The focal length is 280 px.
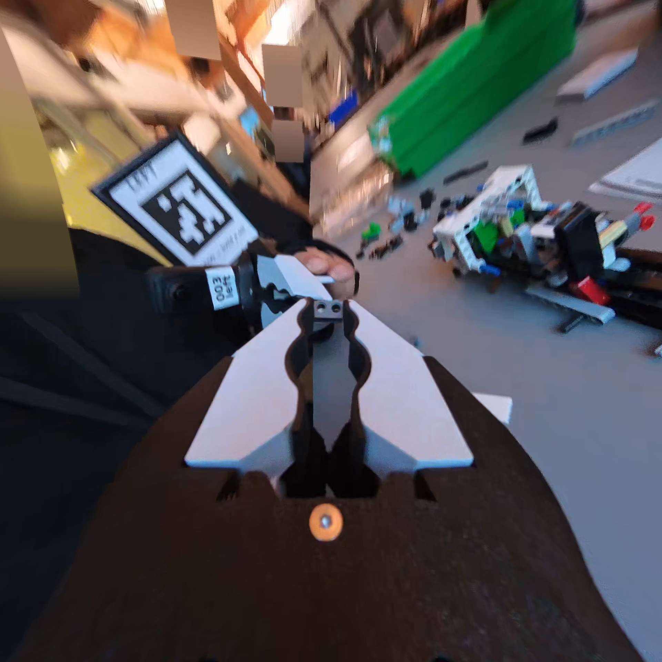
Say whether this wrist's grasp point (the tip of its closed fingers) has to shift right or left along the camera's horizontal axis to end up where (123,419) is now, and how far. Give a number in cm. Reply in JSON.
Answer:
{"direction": "left", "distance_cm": 16.0}

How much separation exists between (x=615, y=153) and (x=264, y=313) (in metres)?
0.335

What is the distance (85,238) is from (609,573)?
1.516ft

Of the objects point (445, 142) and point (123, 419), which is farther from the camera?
point (445, 142)

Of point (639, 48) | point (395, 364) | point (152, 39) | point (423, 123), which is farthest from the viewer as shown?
point (152, 39)

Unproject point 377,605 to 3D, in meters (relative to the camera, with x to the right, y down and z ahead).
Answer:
(0.007, 0.040, 0.041)

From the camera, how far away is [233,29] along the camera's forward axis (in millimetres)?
4973

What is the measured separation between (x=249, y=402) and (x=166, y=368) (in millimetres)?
227

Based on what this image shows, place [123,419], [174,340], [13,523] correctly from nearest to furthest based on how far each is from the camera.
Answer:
[13,523] < [123,419] < [174,340]

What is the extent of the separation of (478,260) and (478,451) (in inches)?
7.78

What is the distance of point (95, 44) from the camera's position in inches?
129.35

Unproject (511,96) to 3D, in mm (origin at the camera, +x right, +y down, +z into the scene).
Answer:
(282, -368, 435)

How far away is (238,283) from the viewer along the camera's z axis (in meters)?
0.292

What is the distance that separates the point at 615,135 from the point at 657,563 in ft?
1.095

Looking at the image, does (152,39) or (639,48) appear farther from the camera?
(152,39)

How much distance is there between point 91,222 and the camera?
213.6cm

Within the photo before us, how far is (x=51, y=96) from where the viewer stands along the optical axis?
2.332m

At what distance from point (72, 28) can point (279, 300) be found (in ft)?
14.879

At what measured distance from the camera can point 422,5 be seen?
3.399m

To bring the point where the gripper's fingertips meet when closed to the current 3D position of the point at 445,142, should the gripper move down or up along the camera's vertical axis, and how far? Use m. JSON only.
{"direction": "up", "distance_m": 0.301}

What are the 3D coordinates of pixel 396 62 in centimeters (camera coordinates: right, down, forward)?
(75.1, -306.6, 317.7)

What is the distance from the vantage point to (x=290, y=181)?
291.1cm

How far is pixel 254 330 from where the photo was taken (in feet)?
0.892

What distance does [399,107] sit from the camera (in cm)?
59.0

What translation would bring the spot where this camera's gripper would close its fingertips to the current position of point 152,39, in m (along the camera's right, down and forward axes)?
(-2.728, -4.452, 4.104)

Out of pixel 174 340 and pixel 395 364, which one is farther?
pixel 174 340

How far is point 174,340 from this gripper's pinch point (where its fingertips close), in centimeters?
20.7
